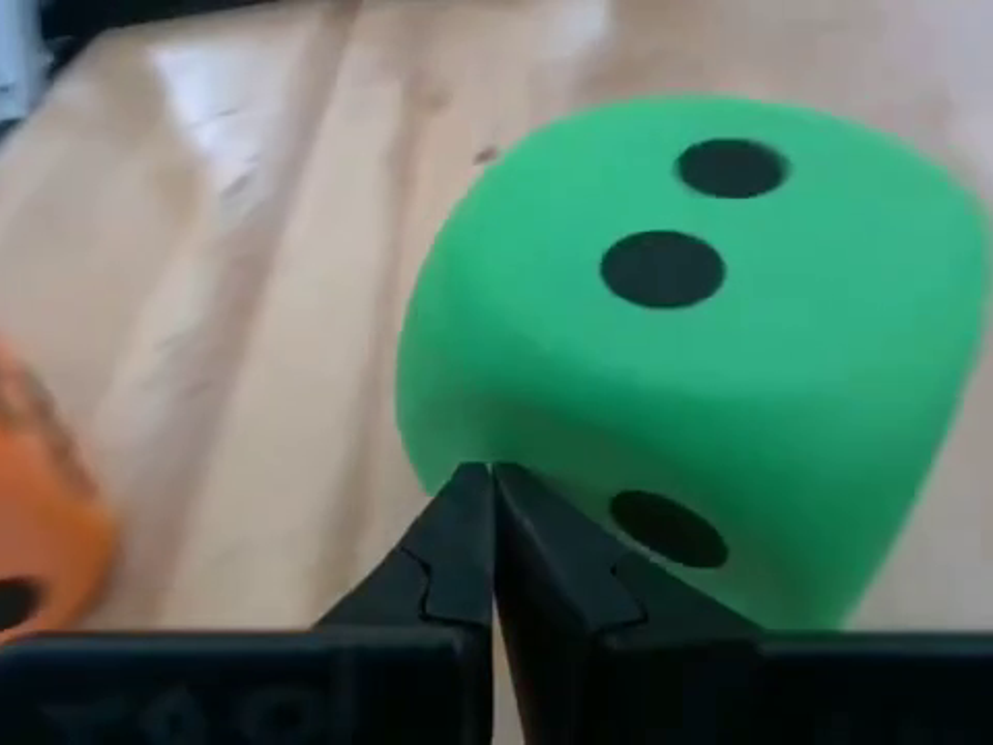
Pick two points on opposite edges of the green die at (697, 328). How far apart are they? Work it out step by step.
Actual span ≈ 7.6 cm
Opposite edges: (446, 227), (947, 429)
Span in pixels = √((947 - 446)² + (429 - 227)²) = 540 px
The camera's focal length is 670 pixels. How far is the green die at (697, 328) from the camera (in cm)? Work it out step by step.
Depth = focal length × actual span / span in pixels = 670 × 7.6 / 540 = 9.4 cm
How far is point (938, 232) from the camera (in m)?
0.091
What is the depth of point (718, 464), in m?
0.084
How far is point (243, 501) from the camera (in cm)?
17.9
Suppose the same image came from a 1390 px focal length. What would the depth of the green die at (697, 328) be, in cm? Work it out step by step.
Depth = focal length × actual span / span in pixels = 1390 × 7.6 / 540 = 19.6 cm
